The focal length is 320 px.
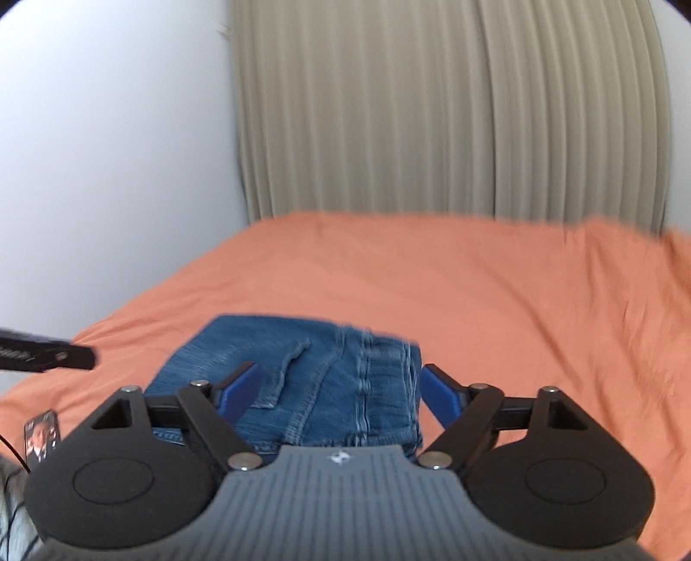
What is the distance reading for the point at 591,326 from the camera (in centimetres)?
43.1

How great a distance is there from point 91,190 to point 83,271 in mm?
263

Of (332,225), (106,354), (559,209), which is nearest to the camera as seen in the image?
(106,354)

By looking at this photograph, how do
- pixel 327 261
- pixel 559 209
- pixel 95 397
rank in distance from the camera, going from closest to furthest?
pixel 95 397 → pixel 327 261 → pixel 559 209

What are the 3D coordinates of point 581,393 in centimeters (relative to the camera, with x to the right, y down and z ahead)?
(29.5, 12.9, 31.1)

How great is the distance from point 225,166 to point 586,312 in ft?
4.962

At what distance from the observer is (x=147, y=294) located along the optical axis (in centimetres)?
57.4

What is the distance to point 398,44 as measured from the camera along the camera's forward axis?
1143 mm

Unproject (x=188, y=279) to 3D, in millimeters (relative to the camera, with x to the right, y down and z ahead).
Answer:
(-354, -28, 646)

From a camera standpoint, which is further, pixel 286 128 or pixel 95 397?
pixel 286 128

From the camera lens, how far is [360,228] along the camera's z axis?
96.3 centimetres

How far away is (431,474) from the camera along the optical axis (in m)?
0.052

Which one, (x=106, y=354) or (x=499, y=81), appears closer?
(x=106, y=354)

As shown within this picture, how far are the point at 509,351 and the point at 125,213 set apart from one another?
3.874 ft

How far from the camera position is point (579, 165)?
116.7 centimetres

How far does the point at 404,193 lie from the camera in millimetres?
1463

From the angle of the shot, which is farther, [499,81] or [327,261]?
[499,81]

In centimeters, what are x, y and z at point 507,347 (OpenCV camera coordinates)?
(23.2, 8.1, 42.4)

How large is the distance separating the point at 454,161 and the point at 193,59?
128.2 centimetres

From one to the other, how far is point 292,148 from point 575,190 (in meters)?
1.421

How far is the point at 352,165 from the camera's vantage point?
1451 mm

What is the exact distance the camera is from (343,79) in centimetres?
126.0

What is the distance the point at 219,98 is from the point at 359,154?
2.413 ft
